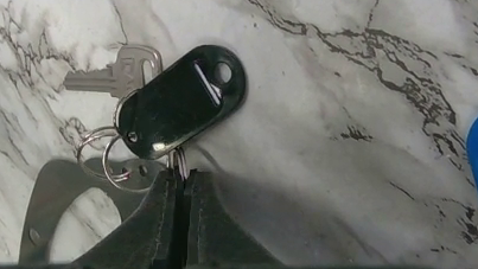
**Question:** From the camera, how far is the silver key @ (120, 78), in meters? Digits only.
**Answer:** 0.167

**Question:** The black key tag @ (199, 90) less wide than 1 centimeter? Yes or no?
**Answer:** No.

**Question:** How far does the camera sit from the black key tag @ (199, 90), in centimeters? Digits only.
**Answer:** 14.0

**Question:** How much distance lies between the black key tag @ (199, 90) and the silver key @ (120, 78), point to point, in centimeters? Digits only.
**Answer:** 4.0

